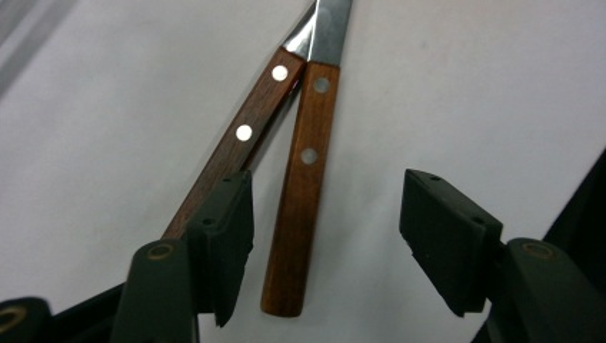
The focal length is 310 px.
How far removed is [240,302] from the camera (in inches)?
4.87

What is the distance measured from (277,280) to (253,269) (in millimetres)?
13

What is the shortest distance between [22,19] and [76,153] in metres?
0.059

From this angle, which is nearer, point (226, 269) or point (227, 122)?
point (226, 269)

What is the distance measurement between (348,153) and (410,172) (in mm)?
36

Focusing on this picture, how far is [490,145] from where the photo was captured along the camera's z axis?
130 millimetres

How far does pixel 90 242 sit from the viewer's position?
0.403 ft

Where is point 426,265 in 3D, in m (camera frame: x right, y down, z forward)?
(0.035, 0.026, 0.087)

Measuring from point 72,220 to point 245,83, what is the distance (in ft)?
0.290

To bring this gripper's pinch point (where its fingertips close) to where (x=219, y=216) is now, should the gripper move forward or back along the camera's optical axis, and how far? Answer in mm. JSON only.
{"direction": "back", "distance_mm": 43}

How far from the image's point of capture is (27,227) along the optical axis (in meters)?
0.122

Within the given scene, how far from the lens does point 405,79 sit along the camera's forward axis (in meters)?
0.130

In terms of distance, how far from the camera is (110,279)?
122mm

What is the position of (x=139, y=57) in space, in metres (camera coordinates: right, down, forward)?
(-0.067, -0.047, 0.127)

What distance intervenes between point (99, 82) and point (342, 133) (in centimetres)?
10.2

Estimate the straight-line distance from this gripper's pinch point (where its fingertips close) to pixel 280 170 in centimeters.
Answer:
2.4

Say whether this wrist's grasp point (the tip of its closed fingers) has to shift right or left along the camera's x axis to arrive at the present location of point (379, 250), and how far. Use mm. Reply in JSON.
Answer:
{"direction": "right", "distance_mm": 22}

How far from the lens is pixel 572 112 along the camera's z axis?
13.2cm

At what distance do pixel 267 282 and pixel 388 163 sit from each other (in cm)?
6.7

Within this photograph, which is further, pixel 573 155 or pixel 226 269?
pixel 573 155

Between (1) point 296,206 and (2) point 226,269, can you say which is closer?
(2) point 226,269

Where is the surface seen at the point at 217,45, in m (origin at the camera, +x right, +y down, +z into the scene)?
(-0.035, -0.053, 0.128)

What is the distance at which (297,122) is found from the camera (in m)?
0.120

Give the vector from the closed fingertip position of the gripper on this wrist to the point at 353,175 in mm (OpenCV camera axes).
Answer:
(11, -6, 14)

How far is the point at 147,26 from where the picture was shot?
127mm
